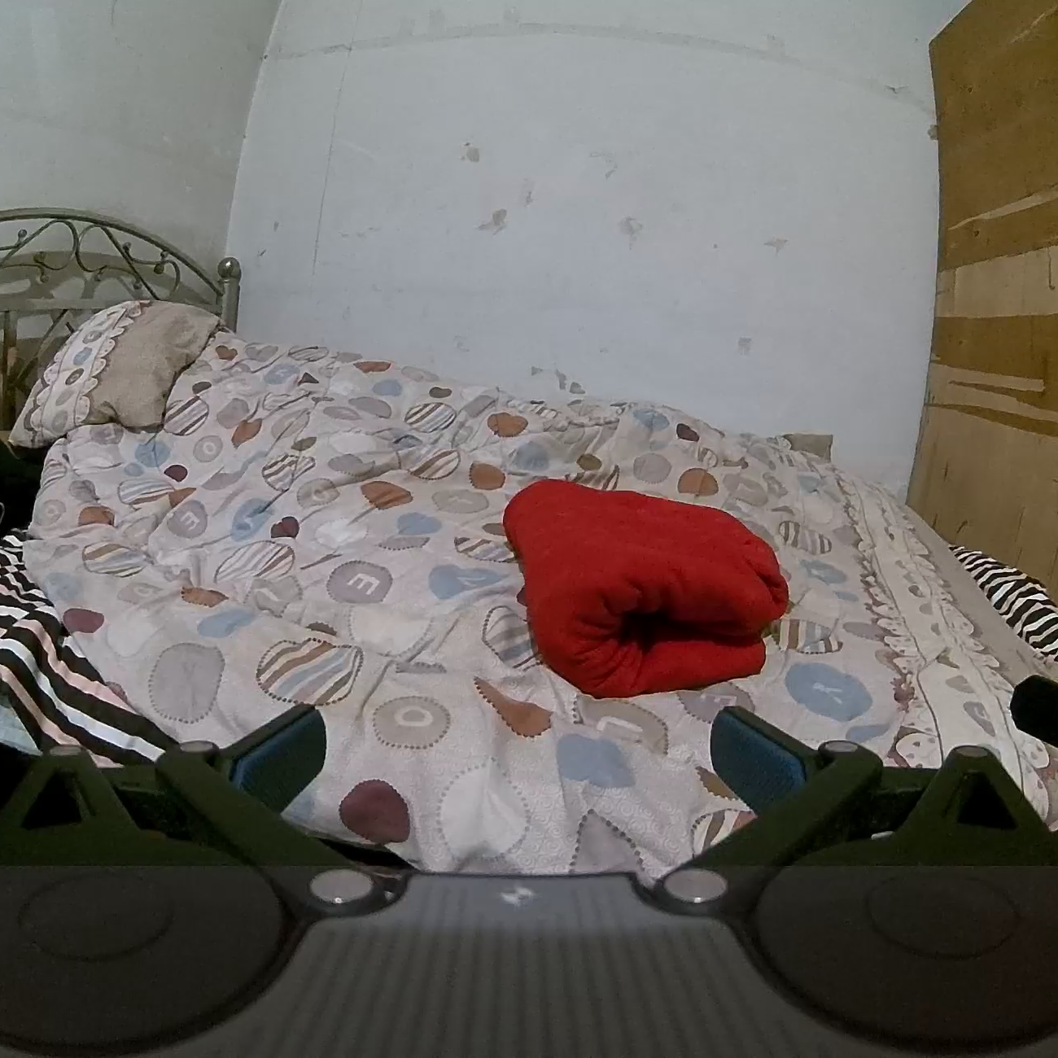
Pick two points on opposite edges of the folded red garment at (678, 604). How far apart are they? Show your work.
Actual size ≈ 18.9 cm
Opposite edges: (524, 580), (776, 620)
Apparent size = √((776 − 524)² + (620 − 580)²) = 255 px
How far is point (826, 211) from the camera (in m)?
1.421
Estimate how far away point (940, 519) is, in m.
1.396
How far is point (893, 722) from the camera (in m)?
0.350
